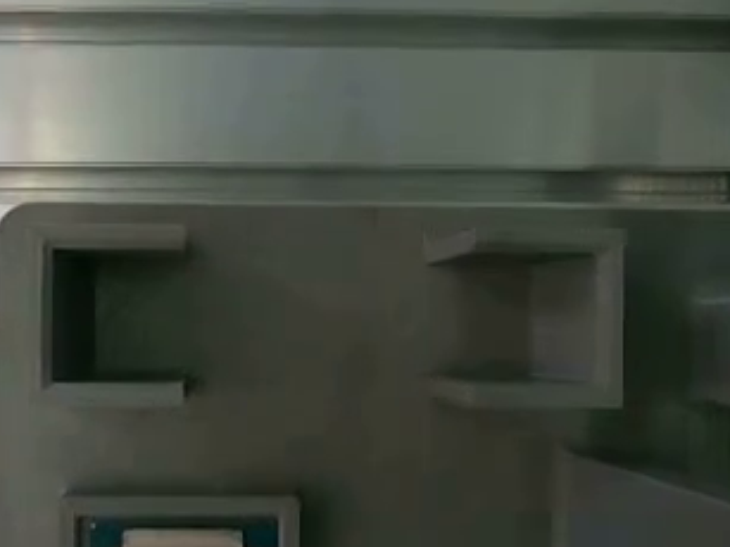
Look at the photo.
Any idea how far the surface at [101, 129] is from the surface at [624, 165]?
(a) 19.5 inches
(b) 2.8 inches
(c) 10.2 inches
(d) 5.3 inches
(d)
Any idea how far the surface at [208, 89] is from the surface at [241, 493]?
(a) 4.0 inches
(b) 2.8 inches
(a)
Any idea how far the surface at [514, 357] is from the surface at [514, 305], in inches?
0.5 inches
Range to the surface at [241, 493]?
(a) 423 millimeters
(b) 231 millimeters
(b)
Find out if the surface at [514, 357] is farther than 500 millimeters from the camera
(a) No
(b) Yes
(a)
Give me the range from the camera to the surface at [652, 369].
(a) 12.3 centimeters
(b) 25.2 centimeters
(b)
